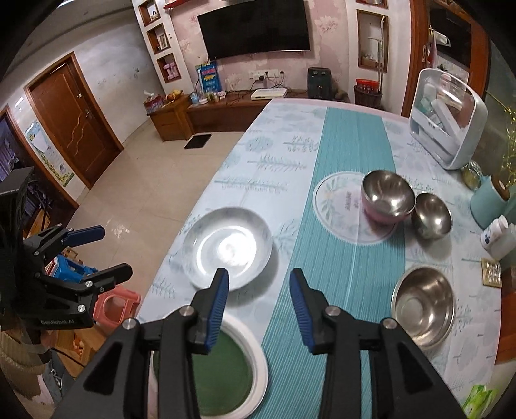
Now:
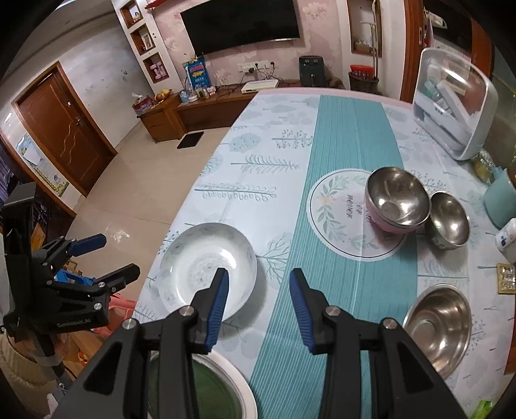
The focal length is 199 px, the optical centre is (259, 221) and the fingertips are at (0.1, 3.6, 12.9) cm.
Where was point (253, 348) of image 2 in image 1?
[265, 314]
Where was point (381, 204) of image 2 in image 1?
[374, 200]
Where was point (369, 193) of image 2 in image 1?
[364, 190]
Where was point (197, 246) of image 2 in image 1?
[218, 227]
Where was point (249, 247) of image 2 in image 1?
[265, 227]
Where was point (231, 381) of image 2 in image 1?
[244, 345]
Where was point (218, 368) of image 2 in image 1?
[232, 333]
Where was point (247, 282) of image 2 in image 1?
[263, 255]
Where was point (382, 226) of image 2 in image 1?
[375, 217]
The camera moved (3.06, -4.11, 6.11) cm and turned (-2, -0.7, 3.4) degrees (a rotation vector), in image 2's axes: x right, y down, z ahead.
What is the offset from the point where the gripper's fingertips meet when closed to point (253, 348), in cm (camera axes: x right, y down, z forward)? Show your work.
In image 1: (265, 314)
Lens distortion: too large to triangulate
Depth ≈ 23.9 cm
Right of the camera ≈ -0.9 cm
Down from the camera ≈ 17.8 cm
From the fingertips = (right, down, depth) - fingertips = (-0.9, 17.8, 23.9) - (0.1, 3.6, 12.9) = (-1.0, 14.2, 11.0) cm
Between the fingers? no
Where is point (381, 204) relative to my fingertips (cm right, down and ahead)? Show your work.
In image 1: (374, 200)
Lens distortion: too large to triangulate
Depth ≈ 28.1 cm
Right of the camera ≈ 19.9 cm
Down from the camera ≈ -2.9 cm
From the fingertips = (right, down, depth) - fingertips = (19.9, -2.9, 28.1) - (0.1, 3.6, 12.9) = (19.8, -6.5, 15.2) cm
Between the fingers? no
